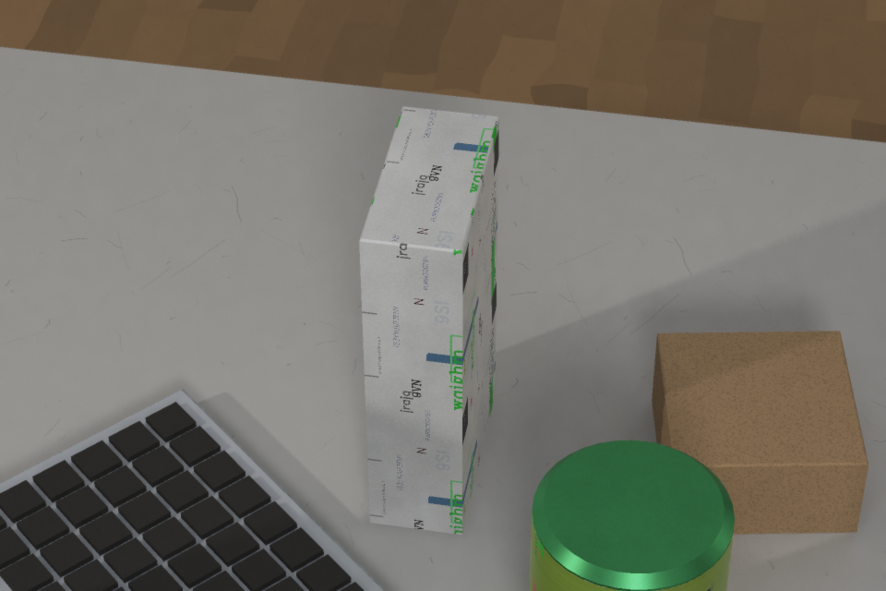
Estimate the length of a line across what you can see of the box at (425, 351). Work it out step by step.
True span ≈ 18.0 cm
Edges: (423, 529), (430, 109)
Apparent span = sqrt((430 - 423)^2 + (529 - 109)^2) = 420 px
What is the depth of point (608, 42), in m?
2.40
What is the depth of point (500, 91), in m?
2.33
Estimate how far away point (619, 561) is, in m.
0.80
